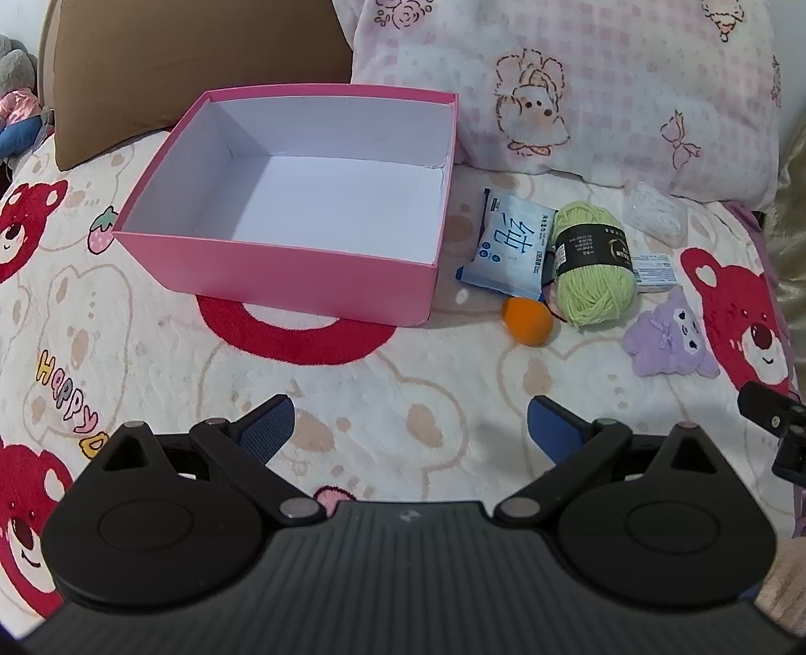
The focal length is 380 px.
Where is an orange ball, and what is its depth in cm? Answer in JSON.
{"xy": [530, 321], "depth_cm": 31.6}
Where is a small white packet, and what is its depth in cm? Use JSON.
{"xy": [653, 212], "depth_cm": 37.7}
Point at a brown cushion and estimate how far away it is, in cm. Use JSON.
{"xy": [132, 64], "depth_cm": 35.1}
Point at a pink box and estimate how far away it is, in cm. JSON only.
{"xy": [306, 198], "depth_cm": 39.5}
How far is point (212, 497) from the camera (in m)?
0.06
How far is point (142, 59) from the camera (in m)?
0.35
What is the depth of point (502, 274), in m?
0.34
